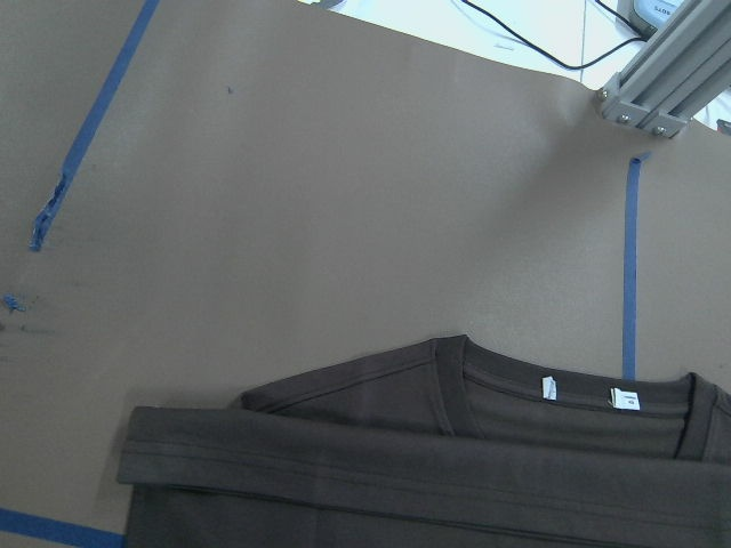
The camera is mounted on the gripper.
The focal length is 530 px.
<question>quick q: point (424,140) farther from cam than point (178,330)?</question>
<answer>yes</answer>
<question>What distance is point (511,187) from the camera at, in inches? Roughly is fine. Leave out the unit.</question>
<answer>16</answer>
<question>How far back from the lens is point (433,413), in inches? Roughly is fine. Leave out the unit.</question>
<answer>13</answer>
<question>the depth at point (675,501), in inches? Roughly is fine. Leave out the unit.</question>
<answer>13</answer>
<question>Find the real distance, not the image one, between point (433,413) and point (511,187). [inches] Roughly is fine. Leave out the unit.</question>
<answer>7</answer>
